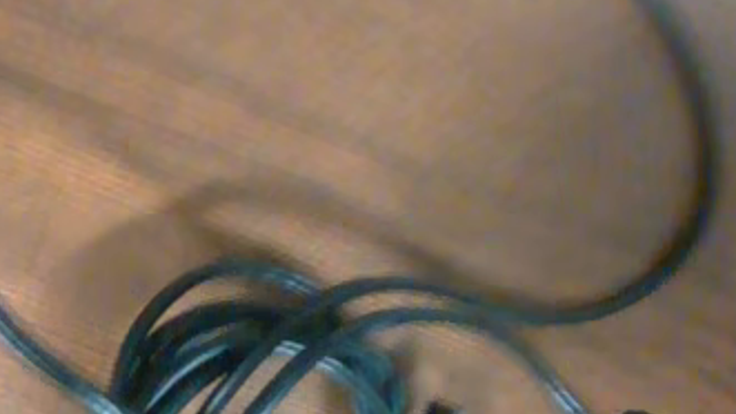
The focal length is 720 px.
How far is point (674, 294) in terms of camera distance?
316mm

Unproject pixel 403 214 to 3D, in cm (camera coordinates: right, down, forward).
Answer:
(1.2, 0.3, 27.4)

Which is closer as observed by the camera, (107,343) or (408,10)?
(107,343)

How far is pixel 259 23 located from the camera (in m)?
0.262

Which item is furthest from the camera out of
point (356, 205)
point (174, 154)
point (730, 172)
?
point (730, 172)

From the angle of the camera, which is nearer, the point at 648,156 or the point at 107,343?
the point at 107,343

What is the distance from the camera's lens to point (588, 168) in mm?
308

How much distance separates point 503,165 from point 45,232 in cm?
17.4

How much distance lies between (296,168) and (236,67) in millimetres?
42

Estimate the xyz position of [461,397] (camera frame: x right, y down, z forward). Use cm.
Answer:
(3.3, 7.0, 27.5)

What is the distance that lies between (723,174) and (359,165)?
169 mm

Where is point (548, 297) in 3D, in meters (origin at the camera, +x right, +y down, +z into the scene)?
(0.069, 0.035, 0.294)

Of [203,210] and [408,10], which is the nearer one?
[203,210]

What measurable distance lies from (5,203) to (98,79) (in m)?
0.052

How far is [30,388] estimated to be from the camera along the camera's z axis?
0.717 ft

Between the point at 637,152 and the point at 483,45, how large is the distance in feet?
0.265

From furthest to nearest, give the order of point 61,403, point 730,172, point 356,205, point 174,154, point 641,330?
1. point 730,172
2. point 641,330
3. point 356,205
4. point 174,154
5. point 61,403

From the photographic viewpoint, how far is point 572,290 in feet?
0.979

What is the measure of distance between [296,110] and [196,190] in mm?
48

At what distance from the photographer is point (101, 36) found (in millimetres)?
239

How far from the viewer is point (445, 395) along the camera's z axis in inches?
10.73

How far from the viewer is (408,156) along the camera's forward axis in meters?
0.278

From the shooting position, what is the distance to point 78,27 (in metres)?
0.237
